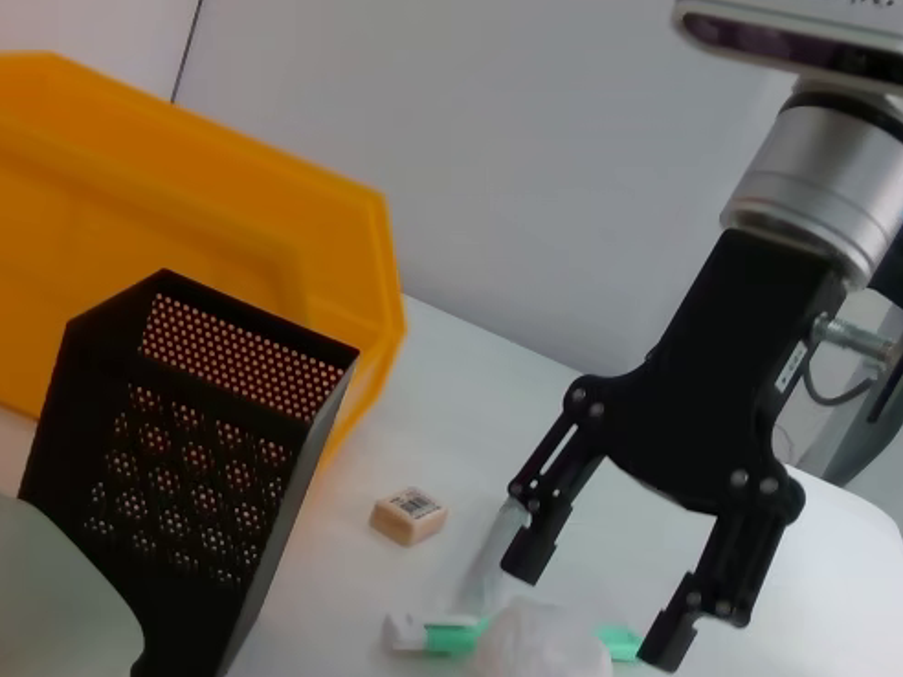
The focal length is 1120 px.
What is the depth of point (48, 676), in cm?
28.5
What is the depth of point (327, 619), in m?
0.42
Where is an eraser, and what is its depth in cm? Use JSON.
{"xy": [408, 518], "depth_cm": 48.9}
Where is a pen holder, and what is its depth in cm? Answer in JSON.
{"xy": [191, 404], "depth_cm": 30.6}
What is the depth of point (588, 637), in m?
0.40
